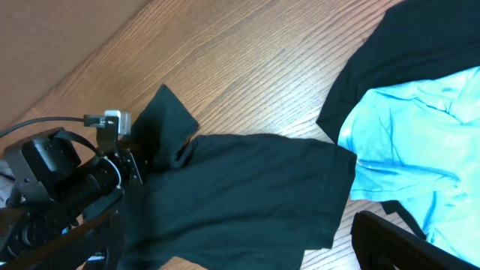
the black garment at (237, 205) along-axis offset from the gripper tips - 29 cm.
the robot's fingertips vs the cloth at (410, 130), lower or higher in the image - Lower.
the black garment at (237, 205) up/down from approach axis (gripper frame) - Down by 24 cm.
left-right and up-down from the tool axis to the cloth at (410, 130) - Right by 25 cm, then down by 7 cm.
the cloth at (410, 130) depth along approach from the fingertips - 26 cm.
